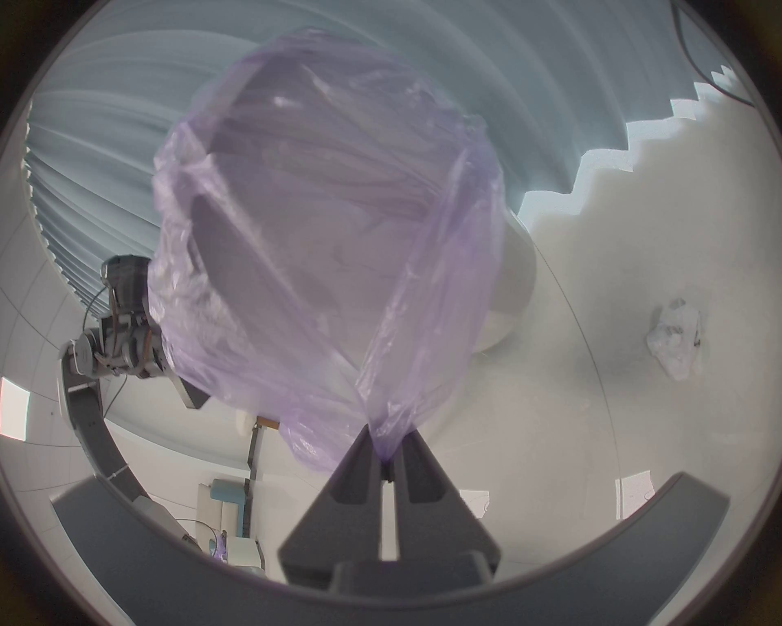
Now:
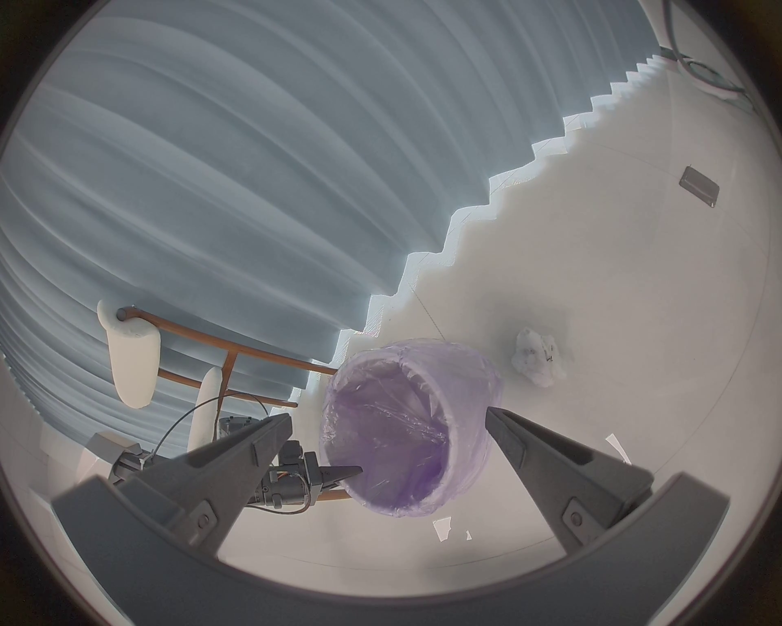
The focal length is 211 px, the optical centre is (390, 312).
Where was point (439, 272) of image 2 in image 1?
[564, 217]
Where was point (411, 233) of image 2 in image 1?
[537, 164]
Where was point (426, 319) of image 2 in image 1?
[543, 270]
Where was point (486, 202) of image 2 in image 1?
[622, 148]
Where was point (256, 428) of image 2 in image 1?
on the gripper
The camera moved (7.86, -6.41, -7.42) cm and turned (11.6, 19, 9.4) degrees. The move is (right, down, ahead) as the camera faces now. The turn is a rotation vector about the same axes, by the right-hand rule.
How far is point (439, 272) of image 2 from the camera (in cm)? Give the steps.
Same point in image 1: (564, 217)
Lens distortion: too large to triangulate
Depth by eye ~ 60.8 cm
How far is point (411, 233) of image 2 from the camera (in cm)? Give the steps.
Same point in image 1: (537, 164)
Lens distortion: too large to triangulate
Depth by eye ~ 58.6 cm
